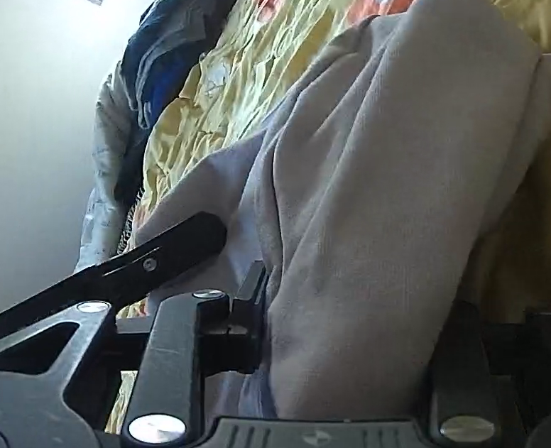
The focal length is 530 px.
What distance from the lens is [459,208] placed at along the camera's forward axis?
0.313ft

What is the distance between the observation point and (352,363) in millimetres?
87

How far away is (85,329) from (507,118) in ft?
0.30

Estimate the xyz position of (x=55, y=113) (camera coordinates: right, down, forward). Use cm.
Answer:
(-94.6, -44.5, 208.6)

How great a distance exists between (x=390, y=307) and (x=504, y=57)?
68 mm

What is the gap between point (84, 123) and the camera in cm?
213.3

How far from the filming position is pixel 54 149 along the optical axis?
2.12m

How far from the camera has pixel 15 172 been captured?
6.861 ft

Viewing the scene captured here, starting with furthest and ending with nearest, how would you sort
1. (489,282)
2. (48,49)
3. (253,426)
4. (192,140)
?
(48,49), (192,140), (489,282), (253,426)

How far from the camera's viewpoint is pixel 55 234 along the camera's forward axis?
86.46 inches

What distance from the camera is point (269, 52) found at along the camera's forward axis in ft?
1.51

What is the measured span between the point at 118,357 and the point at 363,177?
5.7cm

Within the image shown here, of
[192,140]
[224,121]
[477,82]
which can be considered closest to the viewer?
[477,82]

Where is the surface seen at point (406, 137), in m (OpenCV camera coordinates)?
(0.027, -0.017, 0.105)

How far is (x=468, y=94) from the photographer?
10.7 centimetres

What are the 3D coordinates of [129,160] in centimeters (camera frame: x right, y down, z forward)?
(-32.6, -13.6, 114.6)

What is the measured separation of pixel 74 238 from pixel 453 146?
2.32 m

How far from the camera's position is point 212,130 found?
1.824ft

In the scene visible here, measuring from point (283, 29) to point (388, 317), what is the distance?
412 millimetres

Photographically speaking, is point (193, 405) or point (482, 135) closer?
point (193, 405)

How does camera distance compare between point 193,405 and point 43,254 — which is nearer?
point 193,405

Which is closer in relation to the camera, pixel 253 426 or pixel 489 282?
pixel 253 426

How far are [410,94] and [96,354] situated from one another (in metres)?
0.08
